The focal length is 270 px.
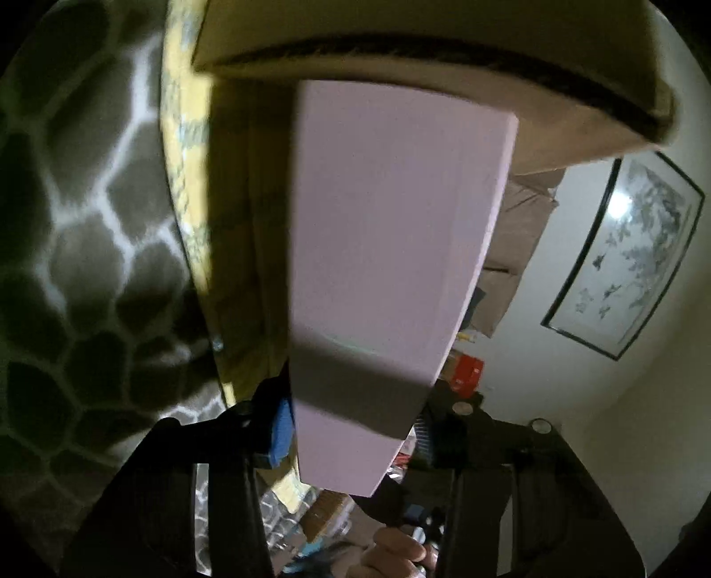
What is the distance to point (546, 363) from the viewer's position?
6.516ft

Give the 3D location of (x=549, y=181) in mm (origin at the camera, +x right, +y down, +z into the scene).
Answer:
(1134, -610, 1211)

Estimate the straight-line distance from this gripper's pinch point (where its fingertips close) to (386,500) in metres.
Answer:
0.165

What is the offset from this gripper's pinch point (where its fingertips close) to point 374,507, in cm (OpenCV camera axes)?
(2.0, 16.1, 5.9)

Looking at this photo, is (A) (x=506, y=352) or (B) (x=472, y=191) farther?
(A) (x=506, y=352)

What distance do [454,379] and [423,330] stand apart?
8.204 ft

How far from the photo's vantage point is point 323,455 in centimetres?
10.4

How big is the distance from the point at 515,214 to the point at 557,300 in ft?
3.021

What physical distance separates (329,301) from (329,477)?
0.109m

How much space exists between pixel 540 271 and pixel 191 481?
215.3 cm

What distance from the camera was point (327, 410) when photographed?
0.085 metres

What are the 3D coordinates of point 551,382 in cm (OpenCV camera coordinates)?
(191.5, 91.5, 203.9)

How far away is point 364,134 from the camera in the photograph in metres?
0.044

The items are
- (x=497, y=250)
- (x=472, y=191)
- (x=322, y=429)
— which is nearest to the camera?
(x=472, y=191)

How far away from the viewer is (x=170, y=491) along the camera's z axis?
44mm

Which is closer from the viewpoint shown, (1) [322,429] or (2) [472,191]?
(2) [472,191]

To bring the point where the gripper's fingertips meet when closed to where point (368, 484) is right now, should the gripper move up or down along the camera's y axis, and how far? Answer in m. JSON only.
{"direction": "down", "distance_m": 0.069}

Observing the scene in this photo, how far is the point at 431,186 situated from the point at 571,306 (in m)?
2.323

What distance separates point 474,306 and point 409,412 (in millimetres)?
1766

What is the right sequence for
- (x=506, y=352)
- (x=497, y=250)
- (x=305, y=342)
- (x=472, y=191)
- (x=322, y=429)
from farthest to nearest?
(x=506, y=352)
(x=497, y=250)
(x=322, y=429)
(x=305, y=342)
(x=472, y=191)

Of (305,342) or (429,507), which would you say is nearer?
(305,342)

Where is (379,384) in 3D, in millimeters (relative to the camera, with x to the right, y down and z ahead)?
(8, 27, 75)

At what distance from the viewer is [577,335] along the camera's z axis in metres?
1.713

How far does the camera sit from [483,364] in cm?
231.3

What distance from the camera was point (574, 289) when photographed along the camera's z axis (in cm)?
158.0

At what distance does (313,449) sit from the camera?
0.334 feet

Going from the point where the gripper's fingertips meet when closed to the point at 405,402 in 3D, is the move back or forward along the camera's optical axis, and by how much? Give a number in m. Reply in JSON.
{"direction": "back", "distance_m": 0.052}
